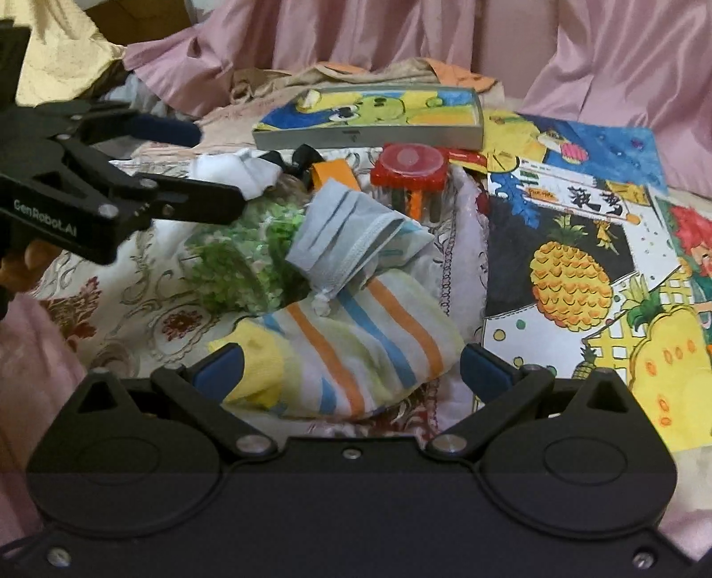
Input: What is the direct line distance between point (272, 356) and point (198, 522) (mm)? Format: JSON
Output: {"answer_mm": 225}
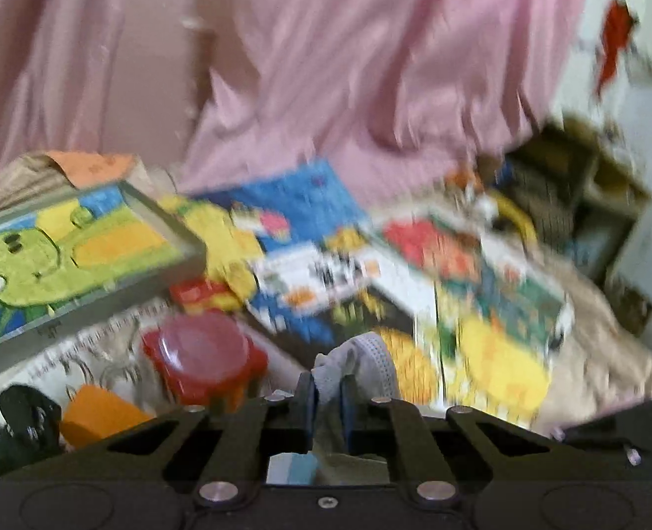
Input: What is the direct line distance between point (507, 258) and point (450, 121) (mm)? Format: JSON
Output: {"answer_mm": 377}
